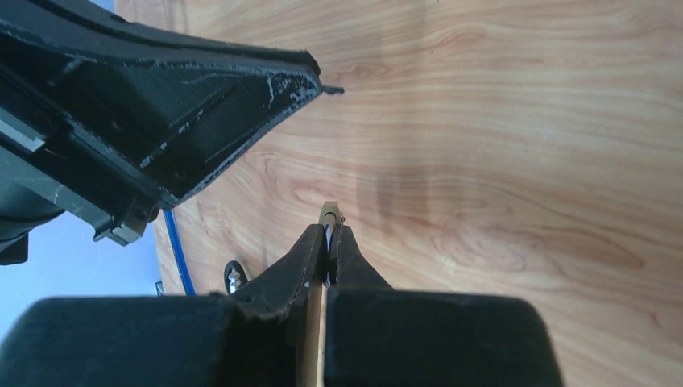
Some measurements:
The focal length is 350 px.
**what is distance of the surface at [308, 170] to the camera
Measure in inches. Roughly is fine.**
Estimated at 10 inches.

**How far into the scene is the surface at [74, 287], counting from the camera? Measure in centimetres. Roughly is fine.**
Its depth is about 70 centimetres.

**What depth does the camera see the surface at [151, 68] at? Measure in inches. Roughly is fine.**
It's roughly 5 inches from the lens.

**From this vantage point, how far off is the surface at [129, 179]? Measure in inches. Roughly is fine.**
Roughly 5 inches from the viewpoint.

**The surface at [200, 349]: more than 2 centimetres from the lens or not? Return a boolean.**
true

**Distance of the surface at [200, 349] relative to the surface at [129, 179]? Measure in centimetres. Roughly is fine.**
About 13 centimetres.

